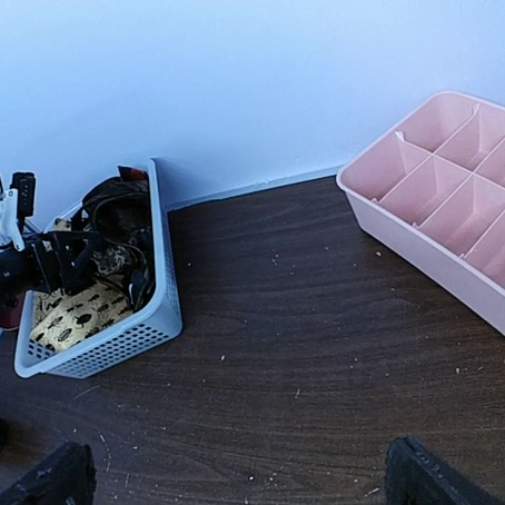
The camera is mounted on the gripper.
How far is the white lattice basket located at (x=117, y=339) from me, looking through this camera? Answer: 441 mm
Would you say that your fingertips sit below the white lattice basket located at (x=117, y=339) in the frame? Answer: yes
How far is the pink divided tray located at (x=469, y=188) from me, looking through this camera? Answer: 358 mm
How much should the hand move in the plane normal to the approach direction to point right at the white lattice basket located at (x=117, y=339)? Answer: left by 142 mm and down by 172 mm
